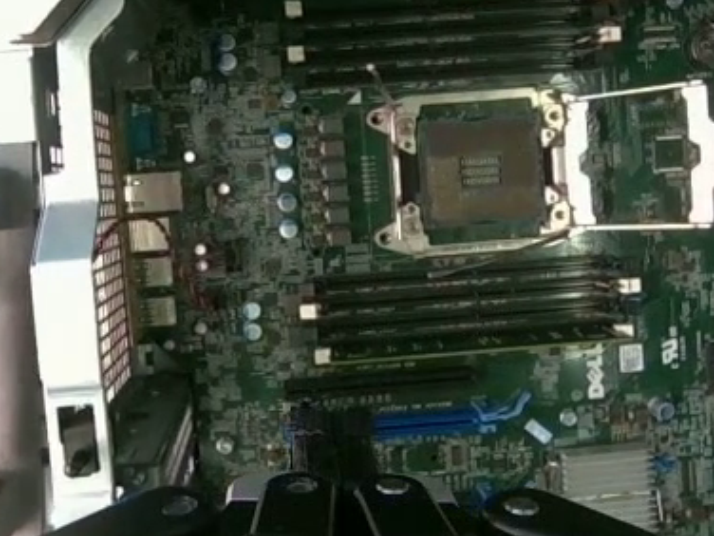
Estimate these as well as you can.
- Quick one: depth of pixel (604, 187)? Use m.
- About 0.363 m
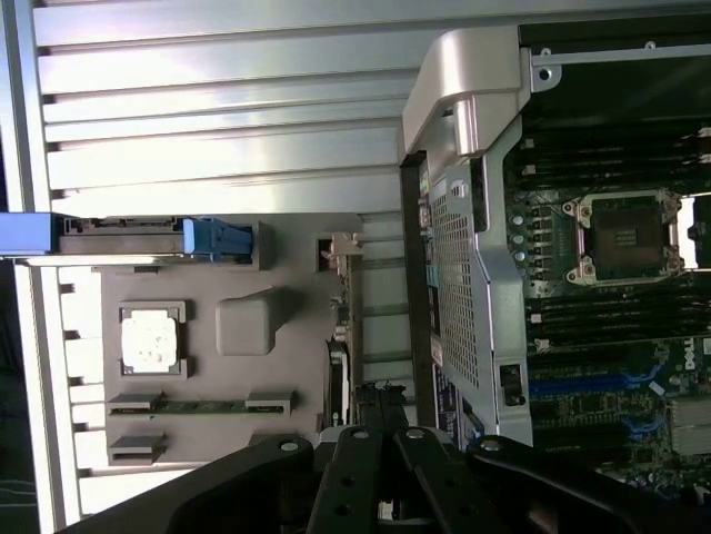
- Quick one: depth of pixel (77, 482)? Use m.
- About 0.377 m
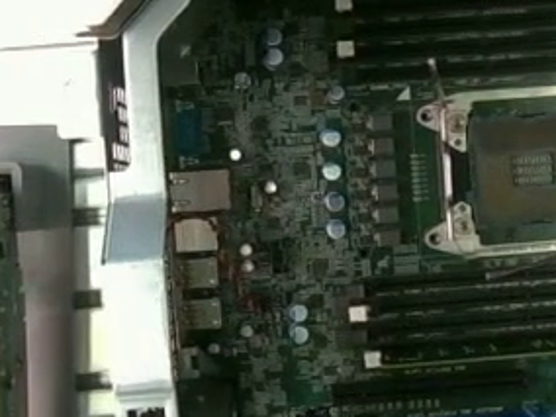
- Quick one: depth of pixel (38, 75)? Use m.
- About 0.370 m
